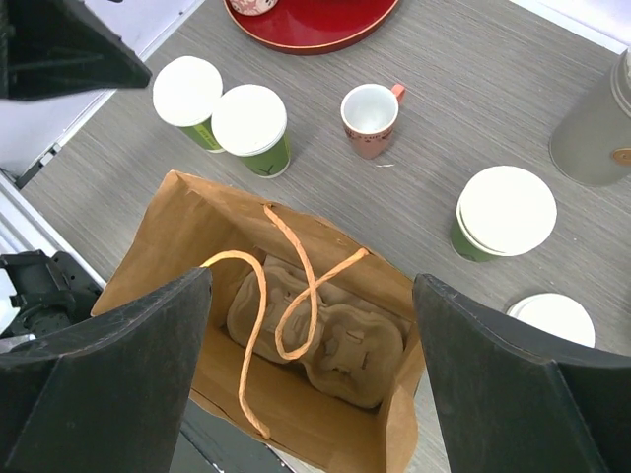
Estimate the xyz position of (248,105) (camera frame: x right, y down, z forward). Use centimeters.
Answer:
(-8.0, -15.3, 45.4)

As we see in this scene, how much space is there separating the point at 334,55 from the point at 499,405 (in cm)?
59.9

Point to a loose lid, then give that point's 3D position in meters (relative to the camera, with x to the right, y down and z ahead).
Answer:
[552, 315], at (0.265, 0.090, 0.430)

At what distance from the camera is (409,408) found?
0.219m

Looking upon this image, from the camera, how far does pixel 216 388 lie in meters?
0.250

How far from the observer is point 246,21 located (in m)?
0.623

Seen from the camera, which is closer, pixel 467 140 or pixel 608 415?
pixel 608 415

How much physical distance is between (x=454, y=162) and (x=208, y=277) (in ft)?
1.480

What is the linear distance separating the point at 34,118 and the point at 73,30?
1.787 ft

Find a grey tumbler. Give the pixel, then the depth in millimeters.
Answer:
[596,128], 418 millimeters

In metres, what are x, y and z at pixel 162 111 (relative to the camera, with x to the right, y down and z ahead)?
(-0.189, -0.152, 0.469)

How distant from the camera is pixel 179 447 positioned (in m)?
0.468

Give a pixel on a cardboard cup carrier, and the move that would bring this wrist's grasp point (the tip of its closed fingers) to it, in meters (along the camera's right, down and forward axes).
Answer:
[325, 330], offset (0.014, 0.099, 0.330)

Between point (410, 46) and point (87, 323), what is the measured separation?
1.996 ft

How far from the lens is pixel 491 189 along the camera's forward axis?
381mm

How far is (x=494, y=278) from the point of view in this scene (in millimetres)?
479

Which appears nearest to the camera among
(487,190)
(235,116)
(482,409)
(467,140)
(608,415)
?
(608,415)

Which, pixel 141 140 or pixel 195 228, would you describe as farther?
pixel 141 140

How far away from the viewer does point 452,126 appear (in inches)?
21.17

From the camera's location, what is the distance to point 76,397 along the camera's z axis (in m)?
0.068
